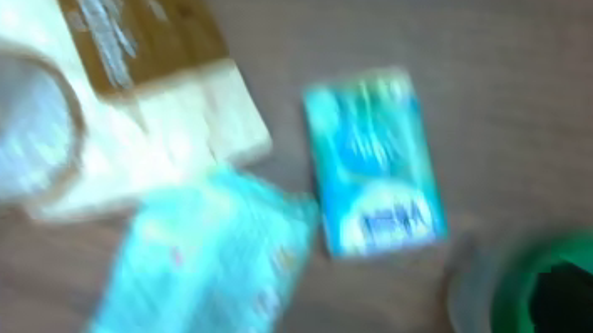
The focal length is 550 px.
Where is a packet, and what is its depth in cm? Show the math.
Location: (381, 206)
Endpoints: (357, 77), (390, 250)
Span in pixels = √((390 − 357)² + (250 − 77)²) = 176 px
True span ≈ 7.6 cm
Depth = focal length × true span ÷ span in pixels = 550 × 7.6 ÷ 176 = 23.8 cm
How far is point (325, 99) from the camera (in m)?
0.243
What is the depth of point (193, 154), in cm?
23.7
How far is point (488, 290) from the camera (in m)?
0.194
